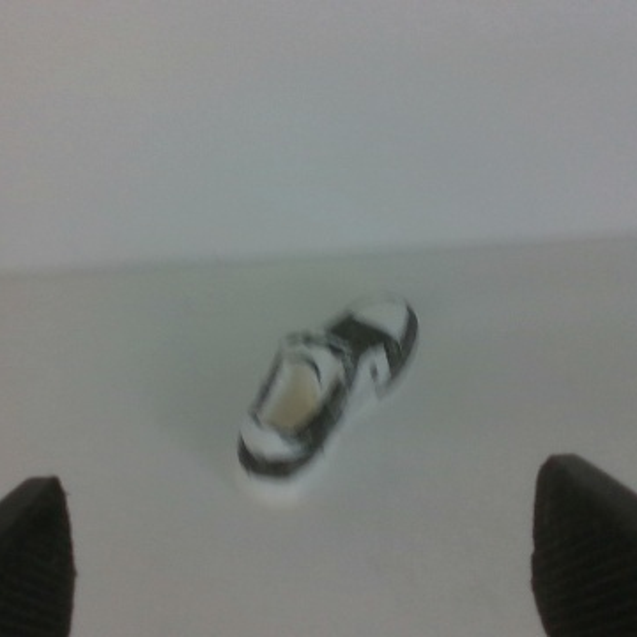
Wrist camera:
**Question:** The shoe at x=326, y=388 closer than 59 cm to the fingertips?
**Answer:** Yes.

